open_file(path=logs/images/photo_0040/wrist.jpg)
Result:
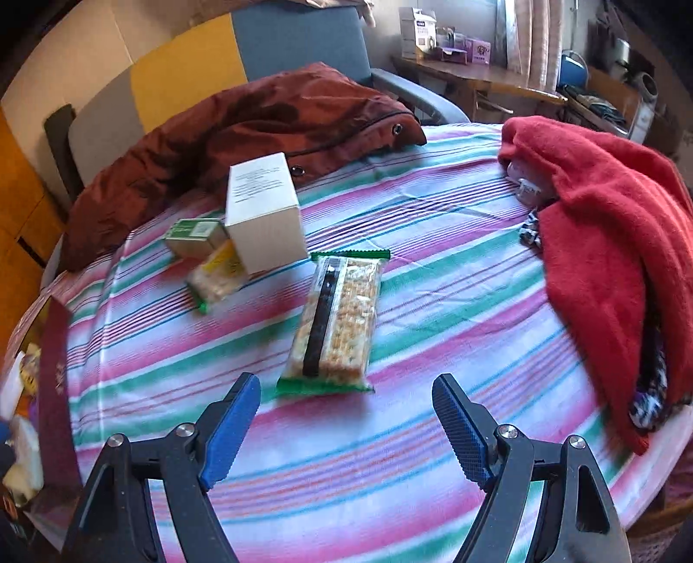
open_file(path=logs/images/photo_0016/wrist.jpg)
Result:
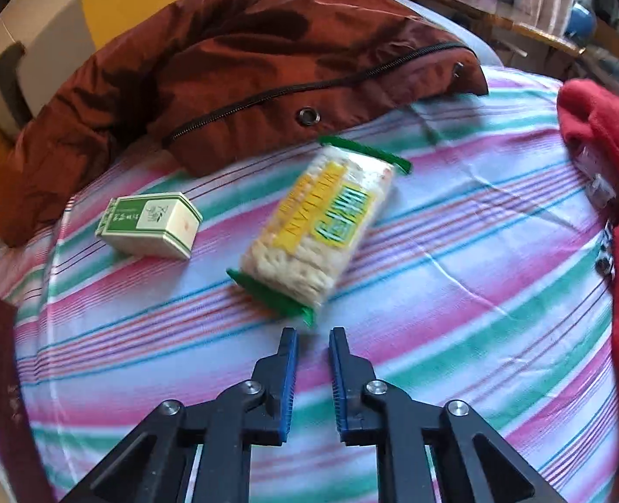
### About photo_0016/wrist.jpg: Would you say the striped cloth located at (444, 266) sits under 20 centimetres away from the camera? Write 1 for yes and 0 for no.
1

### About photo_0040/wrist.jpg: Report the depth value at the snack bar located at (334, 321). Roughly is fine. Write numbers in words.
Seventeen centimetres

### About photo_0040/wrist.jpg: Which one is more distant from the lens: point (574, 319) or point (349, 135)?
Point (349, 135)

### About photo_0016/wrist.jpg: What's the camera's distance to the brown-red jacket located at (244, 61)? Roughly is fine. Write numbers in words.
Fifteen centimetres

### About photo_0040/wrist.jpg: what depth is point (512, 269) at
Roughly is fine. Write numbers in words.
Nineteen centimetres

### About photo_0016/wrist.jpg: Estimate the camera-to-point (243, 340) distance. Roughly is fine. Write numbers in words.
Thirteen centimetres

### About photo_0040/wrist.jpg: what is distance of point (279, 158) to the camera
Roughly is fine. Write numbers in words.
Twenty centimetres

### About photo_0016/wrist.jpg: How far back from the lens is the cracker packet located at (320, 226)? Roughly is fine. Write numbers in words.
Thirteen centimetres

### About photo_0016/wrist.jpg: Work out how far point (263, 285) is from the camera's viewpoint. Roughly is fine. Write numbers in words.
Thirteen centimetres

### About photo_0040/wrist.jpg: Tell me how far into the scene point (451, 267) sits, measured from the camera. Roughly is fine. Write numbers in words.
Twenty centimetres

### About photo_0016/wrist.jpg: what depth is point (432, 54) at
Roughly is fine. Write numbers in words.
Fourteen centimetres

